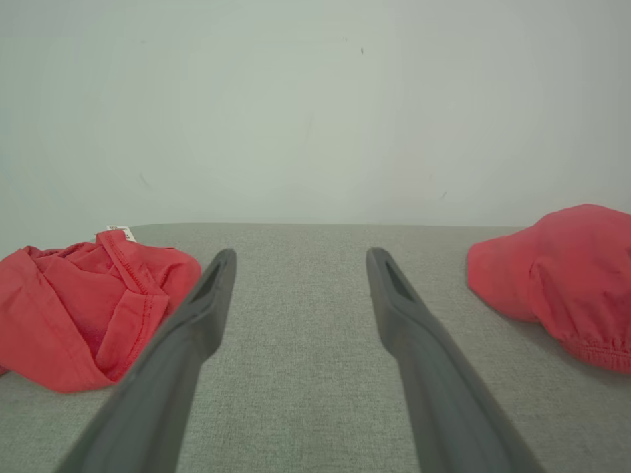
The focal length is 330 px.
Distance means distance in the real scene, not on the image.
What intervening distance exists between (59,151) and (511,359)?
78.0cm

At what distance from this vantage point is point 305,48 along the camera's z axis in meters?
0.55

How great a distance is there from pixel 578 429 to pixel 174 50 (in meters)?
0.69

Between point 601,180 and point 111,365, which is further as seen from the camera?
point 601,180

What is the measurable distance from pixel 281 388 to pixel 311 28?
54.5cm

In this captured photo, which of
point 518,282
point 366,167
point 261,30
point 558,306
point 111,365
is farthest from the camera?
point 366,167

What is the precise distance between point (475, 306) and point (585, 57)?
0.55 m

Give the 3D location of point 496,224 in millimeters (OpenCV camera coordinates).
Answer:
(373, -25, 684)

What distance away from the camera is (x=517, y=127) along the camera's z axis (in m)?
0.61

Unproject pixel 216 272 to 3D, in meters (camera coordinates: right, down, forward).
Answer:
(-0.029, 0.011, 0.094)

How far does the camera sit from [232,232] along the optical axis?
460 millimetres

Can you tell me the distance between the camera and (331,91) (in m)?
0.58

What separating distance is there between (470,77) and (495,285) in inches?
16.80

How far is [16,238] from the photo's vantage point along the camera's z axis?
66.8 centimetres

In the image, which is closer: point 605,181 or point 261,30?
point 261,30

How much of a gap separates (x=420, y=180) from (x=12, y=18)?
0.77m

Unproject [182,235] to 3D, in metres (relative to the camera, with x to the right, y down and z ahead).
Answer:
(-0.191, -0.002, 0.461)

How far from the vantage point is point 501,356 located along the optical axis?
25.6 cm

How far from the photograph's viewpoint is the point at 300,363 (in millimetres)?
246

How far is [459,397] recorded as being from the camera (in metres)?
0.06

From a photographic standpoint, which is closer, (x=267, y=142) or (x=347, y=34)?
(x=347, y=34)

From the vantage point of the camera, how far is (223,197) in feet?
2.13

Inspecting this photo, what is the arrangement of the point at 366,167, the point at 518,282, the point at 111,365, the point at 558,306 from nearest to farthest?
the point at 111,365 → the point at 558,306 → the point at 518,282 → the point at 366,167
